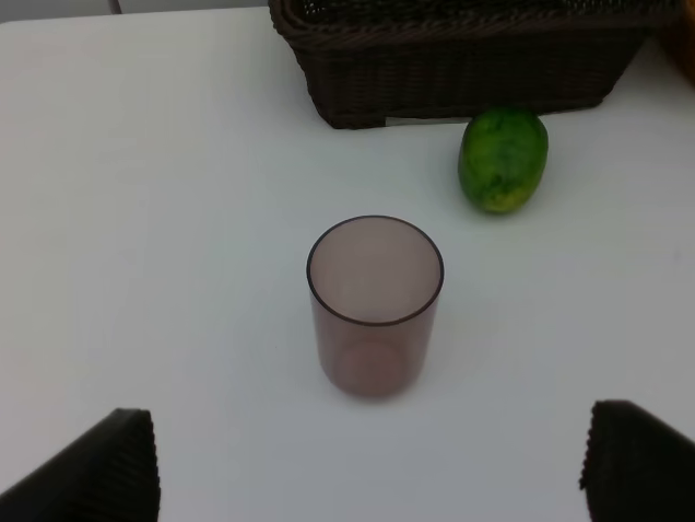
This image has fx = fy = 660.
Prompt: Let me know the depth of the spot at (250, 396). Round it.
Response: around 0.41 metres

Prompt: Give me the direct distance from the spot at (511, 149) to the spot at (250, 396). Round it.
Response: around 0.24 metres

Prompt: Farther one, the spot at (97, 274) or the spot at (442, 477)?
Response: the spot at (97, 274)

Prompt: What depth would a depth sensor at the camera report for the spot at (77, 332)? Round it.
Response: around 0.44 metres

